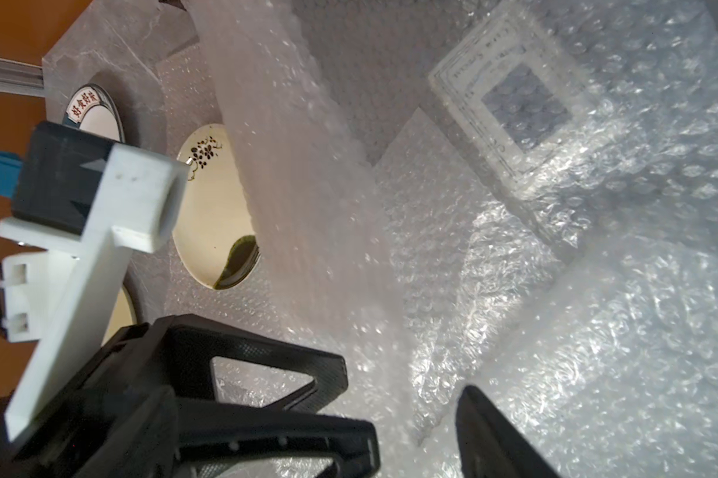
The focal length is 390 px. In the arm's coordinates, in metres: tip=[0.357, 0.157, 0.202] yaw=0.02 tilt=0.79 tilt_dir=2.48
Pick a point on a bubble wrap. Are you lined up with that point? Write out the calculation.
Bubble wrap: at (633, 284)
Going straight down, the gripper lands at: (506, 278)
Gap right in the image ≈ 0.062 m
Gap up in the image ≈ 0.005 m
Image right, in the arm's axes = (cos(yaw), sin(yaw)) = (cos(0.02), sin(0.02)) = (1.000, 0.020)
Image up, in the arm's axes = (-sin(yaw), cos(yaw)) = (-0.020, 1.000)
Move = gap right * image right + gap up * image up = 0.062 * (1.000, 0.020) + 0.005 * (-0.020, 1.000) = (0.062, 0.006) m
Target = tip + move = (0.357, 0.157) + (0.062, 0.006) = (0.419, 0.163) m
Distance to move = sqrt(0.062^2 + 0.006^2) = 0.062 m
Lined up (within 0.02 m)? 0.062 >= 0.02, so no
